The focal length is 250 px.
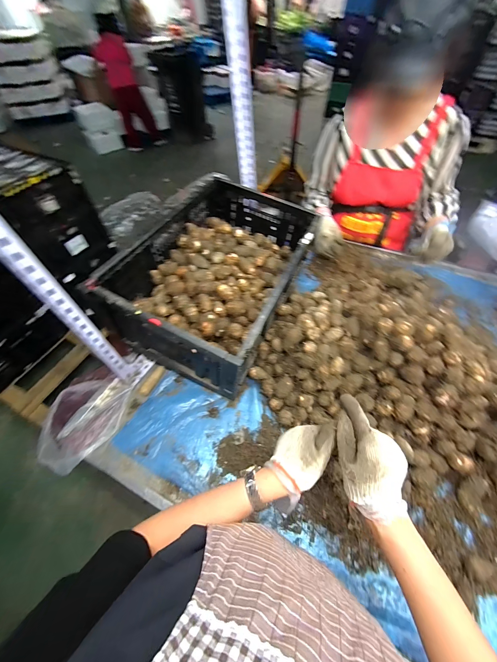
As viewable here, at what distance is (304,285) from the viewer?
2.993 ft

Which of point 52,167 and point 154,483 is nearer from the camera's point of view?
point 154,483

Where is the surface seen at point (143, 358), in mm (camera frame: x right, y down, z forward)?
(-308, 81, 732)

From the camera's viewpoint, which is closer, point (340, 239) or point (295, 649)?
point (295, 649)

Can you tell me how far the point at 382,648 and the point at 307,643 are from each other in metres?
0.08

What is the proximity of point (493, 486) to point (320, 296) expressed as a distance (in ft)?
1.88

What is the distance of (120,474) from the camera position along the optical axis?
558 millimetres

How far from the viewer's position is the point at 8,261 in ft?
1.16

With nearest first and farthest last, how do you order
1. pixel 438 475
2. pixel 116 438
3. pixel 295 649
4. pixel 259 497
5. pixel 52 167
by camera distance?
pixel 295 649 < pixel 259 497 < pixel 438 475 < pixel 116 438 < pixel 52 167

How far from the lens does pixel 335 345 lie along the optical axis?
0.63m

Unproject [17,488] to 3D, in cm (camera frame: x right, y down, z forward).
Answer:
(-127.6, 86.8, 137.9)

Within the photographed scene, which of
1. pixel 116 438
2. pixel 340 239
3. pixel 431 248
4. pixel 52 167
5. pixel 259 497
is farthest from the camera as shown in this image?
pixel 52 167

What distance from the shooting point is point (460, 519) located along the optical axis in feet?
1.63

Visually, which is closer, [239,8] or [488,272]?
[239,8]

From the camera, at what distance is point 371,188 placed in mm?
860

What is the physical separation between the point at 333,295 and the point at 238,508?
1.968 ft

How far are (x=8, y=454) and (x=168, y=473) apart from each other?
59.54 inches

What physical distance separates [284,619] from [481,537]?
0.51 meters

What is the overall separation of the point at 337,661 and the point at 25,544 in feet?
6.05

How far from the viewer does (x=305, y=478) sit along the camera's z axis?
35.1 cm

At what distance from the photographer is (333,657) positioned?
20.6 centimetres

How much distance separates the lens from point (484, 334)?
2.429 ft

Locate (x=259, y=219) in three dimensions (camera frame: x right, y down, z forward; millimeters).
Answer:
(40, -399, 894)
